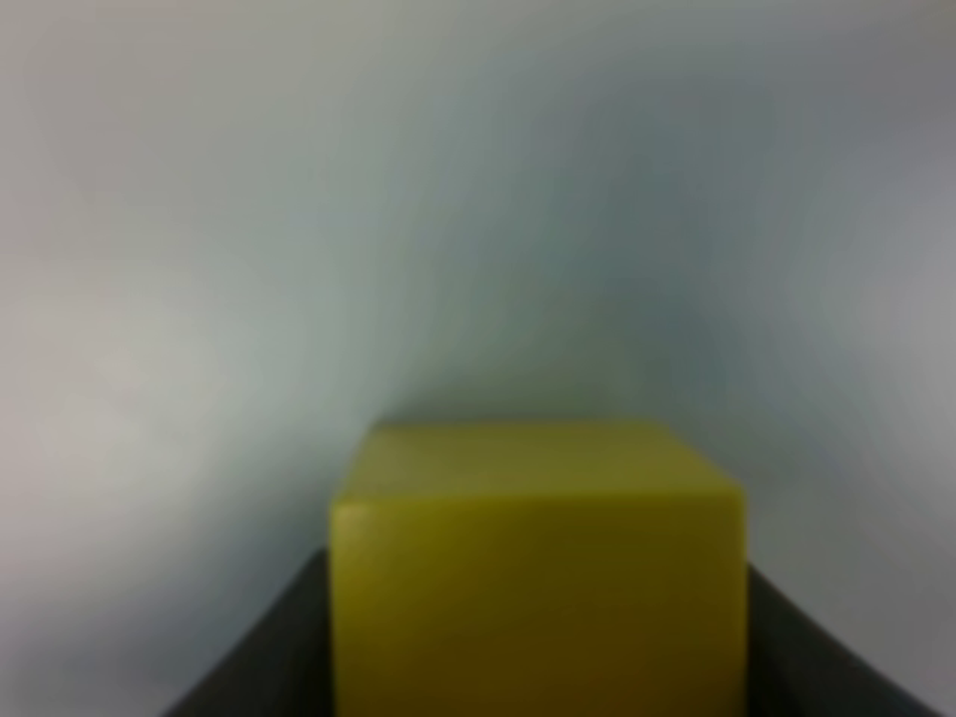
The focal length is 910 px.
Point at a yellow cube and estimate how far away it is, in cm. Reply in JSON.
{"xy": [538, 568], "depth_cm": 9.9}
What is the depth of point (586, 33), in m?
0.129
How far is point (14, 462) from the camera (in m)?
0.123
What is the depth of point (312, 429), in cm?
12.8
